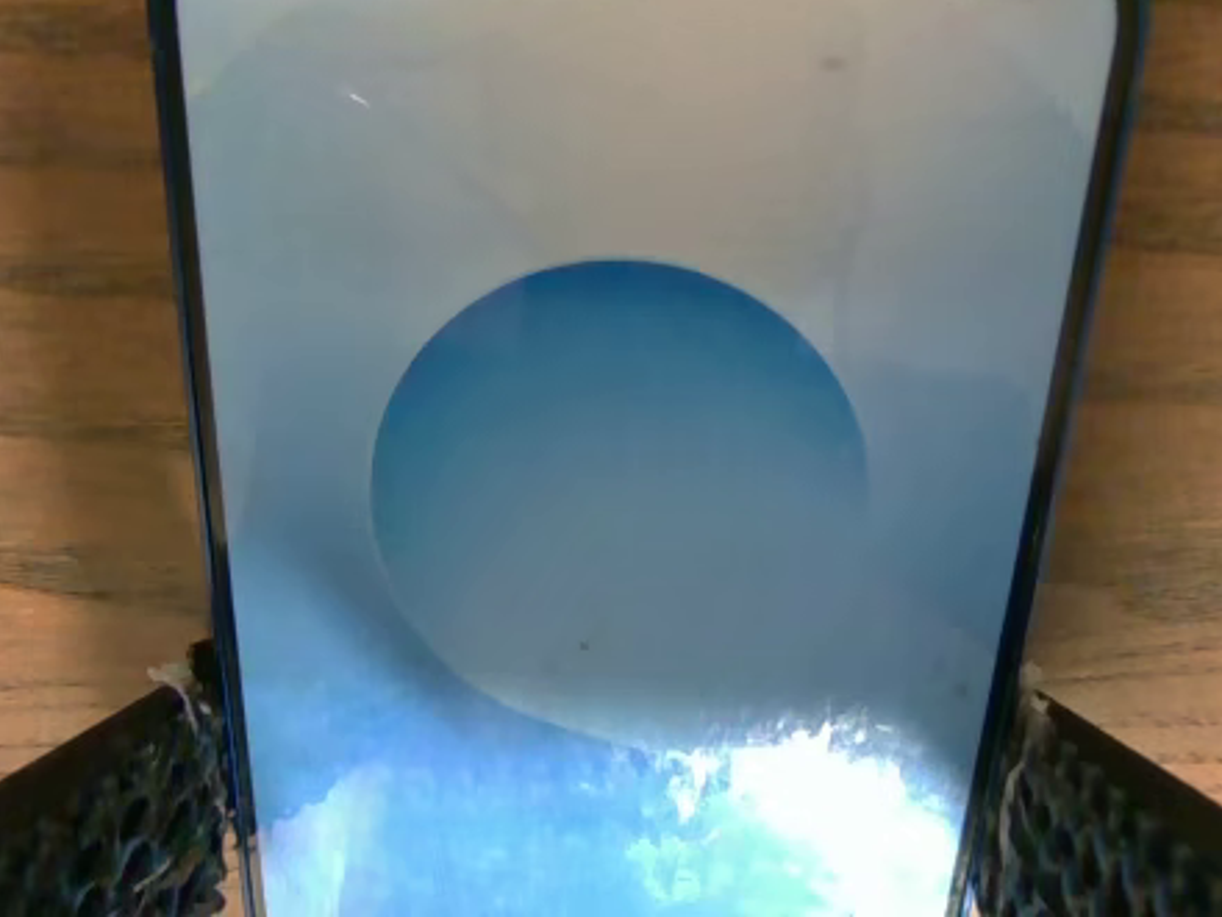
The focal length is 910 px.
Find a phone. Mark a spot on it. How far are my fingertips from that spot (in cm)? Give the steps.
Where the fingertips would meet: at (609, 737), depth ≈ 9.5 cm
Phone: at (640, 184), depth ≈ 6.9 cm
Ahead = object depth − fingertip depth = 6.9 − 9.5 = -2.6 cm
Right of the fingertips ≈ 0.3 cm
Down from the fingertips ≈ -5.2 cm
Straight-line distance = √(ahead² + right² + down²) = √((-2.6)² + 0.3² + (-5.2)²) = 5.8 cm
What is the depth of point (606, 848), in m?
0.091
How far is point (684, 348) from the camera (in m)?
0.074
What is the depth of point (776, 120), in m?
0.067
